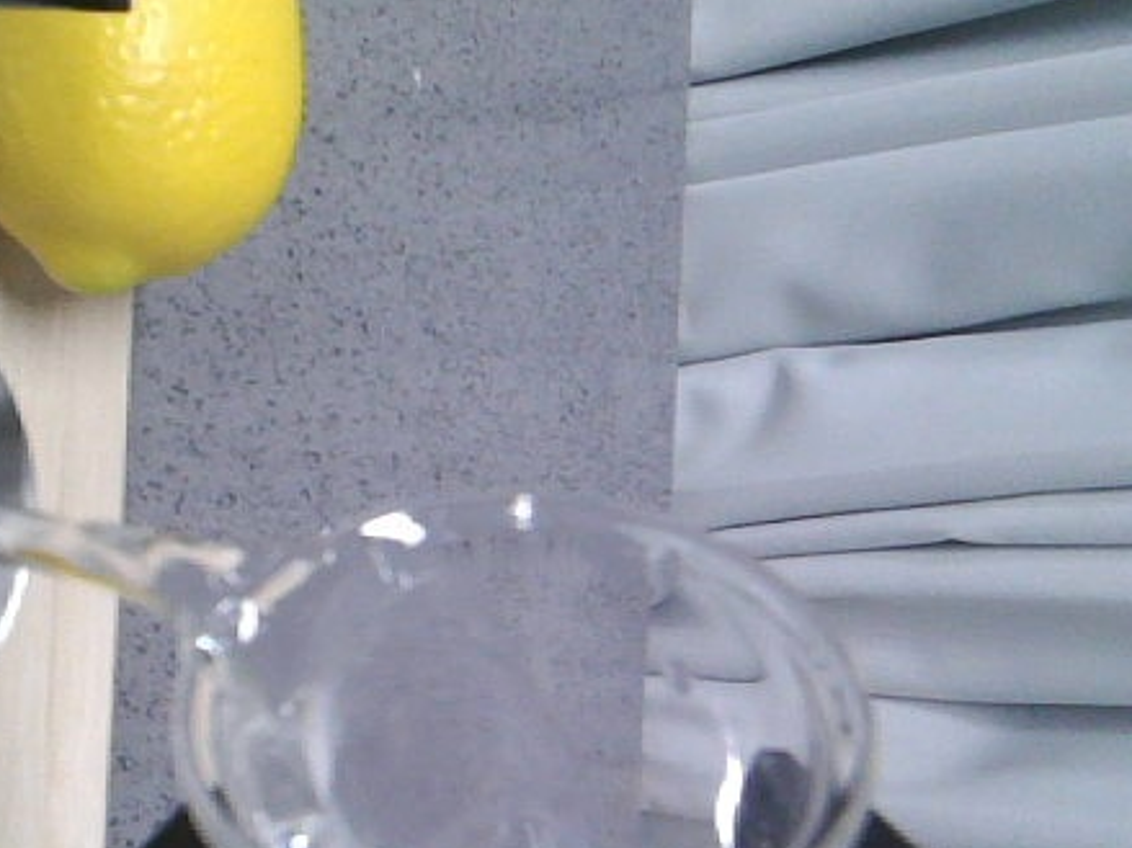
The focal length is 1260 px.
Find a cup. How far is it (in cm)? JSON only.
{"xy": [527, 753], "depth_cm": 12.2}
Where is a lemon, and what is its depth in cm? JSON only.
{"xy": [125, 140], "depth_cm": 21.6}
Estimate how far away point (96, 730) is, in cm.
28.1
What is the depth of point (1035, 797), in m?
0.479
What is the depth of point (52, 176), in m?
0.218
